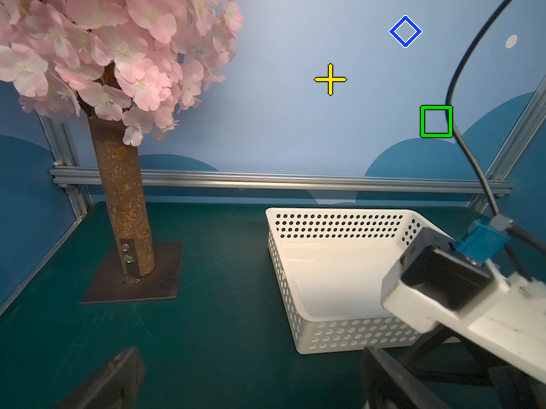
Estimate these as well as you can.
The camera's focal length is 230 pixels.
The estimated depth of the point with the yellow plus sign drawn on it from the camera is 0.562 m.
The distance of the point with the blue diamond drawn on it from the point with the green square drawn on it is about 0.234 m.
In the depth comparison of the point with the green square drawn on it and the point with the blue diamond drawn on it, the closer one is the point with the blue diamond drawn on it.
